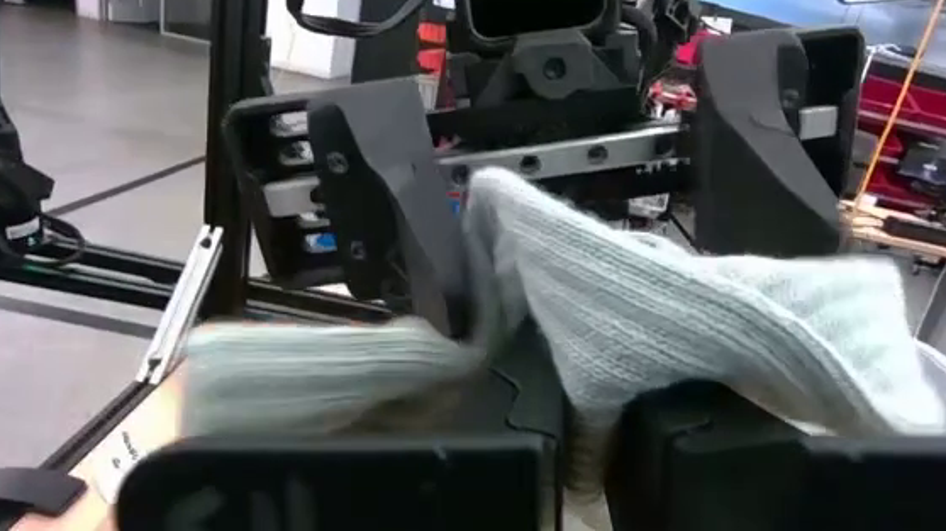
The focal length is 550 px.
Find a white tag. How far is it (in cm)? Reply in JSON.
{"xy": [119, 443], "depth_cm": 40.8}
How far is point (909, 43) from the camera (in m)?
4.402
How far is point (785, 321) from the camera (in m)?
0.067
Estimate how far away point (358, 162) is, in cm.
13.2
